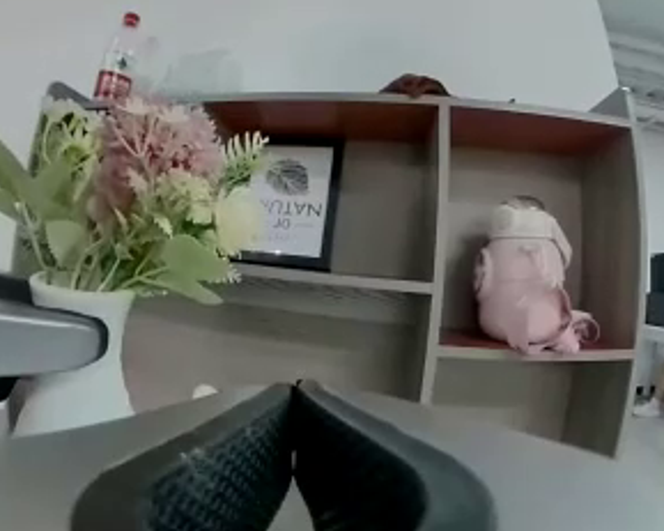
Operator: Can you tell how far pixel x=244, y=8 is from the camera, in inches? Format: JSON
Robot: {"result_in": 18.2}
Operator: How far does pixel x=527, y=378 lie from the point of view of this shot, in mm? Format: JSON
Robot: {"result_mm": 460}
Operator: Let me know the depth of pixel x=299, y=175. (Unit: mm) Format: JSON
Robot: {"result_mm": 467}
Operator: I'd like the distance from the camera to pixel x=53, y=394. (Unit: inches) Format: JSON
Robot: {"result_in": 5.5}
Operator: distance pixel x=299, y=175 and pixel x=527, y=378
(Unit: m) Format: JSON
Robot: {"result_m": 0.426}
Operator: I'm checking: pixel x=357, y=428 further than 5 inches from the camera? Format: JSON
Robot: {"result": false}
